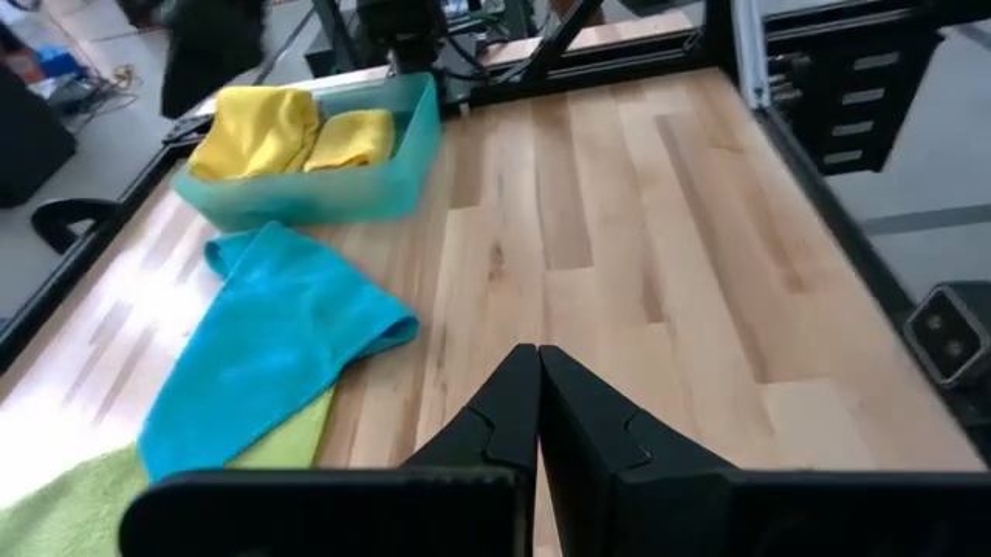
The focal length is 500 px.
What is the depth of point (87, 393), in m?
0.410
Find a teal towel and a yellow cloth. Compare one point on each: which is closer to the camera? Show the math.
Teal towel: at (301, 316), depth ≈ 39.6 cm
Yellow cloth: at (256, 144), depth ≈ 54.5 cm
Comparison: 39.6 < 54.5
Answer: teal towel
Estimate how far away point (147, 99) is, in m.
3.238
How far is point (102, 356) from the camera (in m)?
0.438
